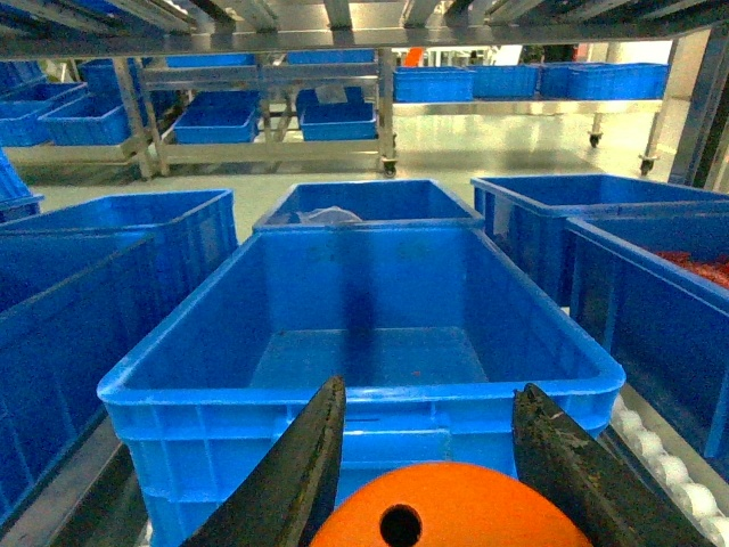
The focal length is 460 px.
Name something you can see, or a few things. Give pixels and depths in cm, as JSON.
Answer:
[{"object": "large bright-blue ribbed plastic crate", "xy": [365, 343], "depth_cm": 67.7}, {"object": "stubby orange cylindrical cap", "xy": [450, 511], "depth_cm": 6.4}]

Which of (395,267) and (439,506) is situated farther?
(395,267)

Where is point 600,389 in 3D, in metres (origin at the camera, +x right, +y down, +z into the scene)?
(0.136, 0.063, 0.272)

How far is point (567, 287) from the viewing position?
73.6 cm

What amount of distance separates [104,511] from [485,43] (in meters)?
0.928

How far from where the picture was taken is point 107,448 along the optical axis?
45.4 cm

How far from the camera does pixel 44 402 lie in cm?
45.2

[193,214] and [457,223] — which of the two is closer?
[457,223]

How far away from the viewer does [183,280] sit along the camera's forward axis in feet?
2.654

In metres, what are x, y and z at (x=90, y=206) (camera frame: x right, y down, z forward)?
(-0.655, -0.179, 1.053)

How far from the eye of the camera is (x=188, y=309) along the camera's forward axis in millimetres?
401

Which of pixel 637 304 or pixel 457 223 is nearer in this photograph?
pixel 637 304

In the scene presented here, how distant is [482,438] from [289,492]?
9.46 inches

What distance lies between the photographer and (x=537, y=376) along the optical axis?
1.326 ft

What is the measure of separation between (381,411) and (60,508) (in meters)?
0.316

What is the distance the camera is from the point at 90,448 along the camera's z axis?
455 millimetres

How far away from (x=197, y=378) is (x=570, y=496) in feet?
1.275

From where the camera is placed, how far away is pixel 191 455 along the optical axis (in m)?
0.289
